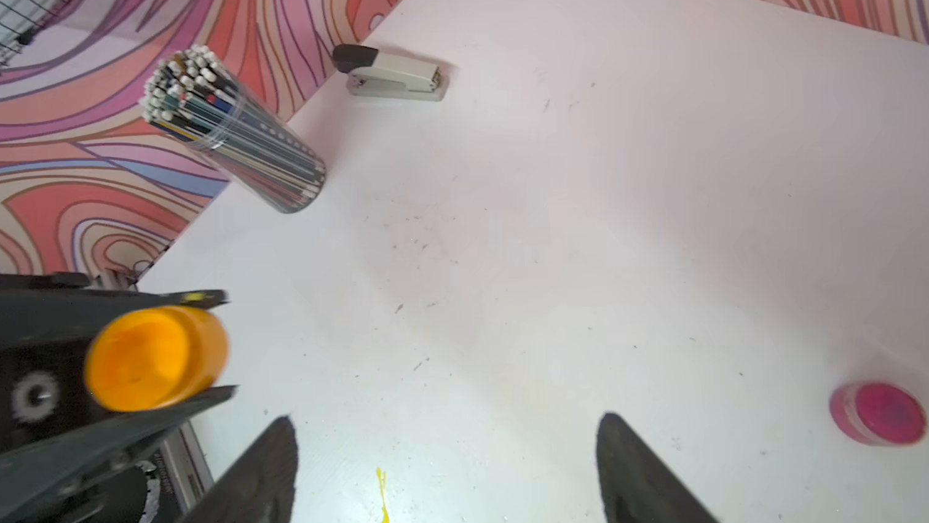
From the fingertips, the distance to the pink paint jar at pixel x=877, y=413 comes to 30.2 cm.
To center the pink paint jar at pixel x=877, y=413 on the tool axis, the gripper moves 25.3 cm right and 12.6 cm down.
